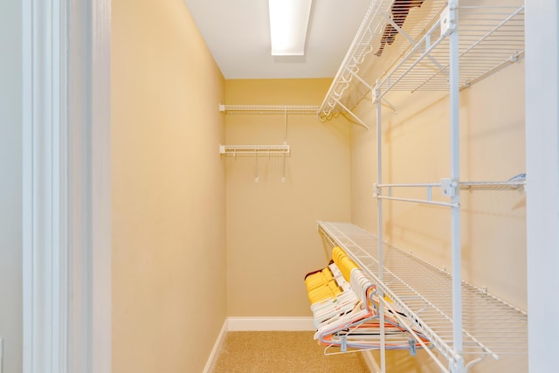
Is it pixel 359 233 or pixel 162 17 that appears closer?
pixel 162 17

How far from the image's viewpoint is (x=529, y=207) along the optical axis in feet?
1.64

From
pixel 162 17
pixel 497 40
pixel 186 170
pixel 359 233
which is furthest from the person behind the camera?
pixel 359 233

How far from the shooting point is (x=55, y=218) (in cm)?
56

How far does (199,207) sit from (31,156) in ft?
5.40

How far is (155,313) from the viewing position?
143cm

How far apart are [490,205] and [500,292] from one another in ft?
0.93

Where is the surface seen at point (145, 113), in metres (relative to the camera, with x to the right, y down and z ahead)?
(-0.55, -0.30, 1.32)

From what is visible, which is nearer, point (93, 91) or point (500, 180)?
point (93, 91)

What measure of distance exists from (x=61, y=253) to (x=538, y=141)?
0.79m

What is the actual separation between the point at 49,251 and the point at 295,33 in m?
2.03

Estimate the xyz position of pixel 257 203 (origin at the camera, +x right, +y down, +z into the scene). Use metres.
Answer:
(-0.22, 0.17, 3.21)

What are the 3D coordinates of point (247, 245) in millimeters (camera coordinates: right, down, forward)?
(-319, 594, 3205)

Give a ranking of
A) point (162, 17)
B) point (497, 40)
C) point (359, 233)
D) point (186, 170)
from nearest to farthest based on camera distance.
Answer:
point (497, 40), point (162, 17), point (186, 170), point (359, 233)

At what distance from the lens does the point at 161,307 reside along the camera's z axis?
1488 millimetres

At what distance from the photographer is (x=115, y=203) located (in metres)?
1.08

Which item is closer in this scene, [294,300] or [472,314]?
[472,314]

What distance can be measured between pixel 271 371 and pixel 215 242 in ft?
3.53

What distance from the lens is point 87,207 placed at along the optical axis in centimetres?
60

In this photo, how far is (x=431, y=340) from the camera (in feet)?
2.75

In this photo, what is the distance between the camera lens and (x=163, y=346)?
150 centimetres

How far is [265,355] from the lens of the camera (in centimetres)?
266

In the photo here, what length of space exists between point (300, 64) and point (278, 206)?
135 cm
